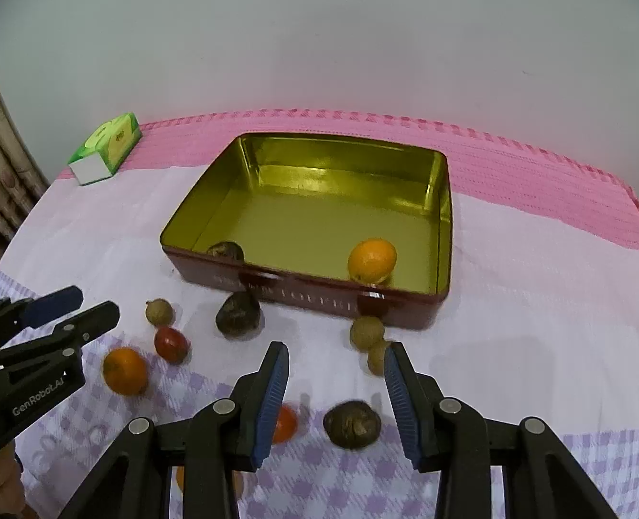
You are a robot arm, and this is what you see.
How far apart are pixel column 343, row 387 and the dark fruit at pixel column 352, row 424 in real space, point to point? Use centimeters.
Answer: ~3.6 cm
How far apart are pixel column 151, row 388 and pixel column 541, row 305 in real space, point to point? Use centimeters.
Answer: ~35.3 cm
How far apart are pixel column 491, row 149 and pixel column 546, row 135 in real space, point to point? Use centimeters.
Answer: ~11.7 cm
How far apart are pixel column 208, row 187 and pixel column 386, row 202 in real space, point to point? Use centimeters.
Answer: ~18.8 cm
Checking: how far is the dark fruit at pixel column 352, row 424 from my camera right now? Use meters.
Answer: ~0.161 m
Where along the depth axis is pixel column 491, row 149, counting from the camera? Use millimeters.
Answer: ~346 mm
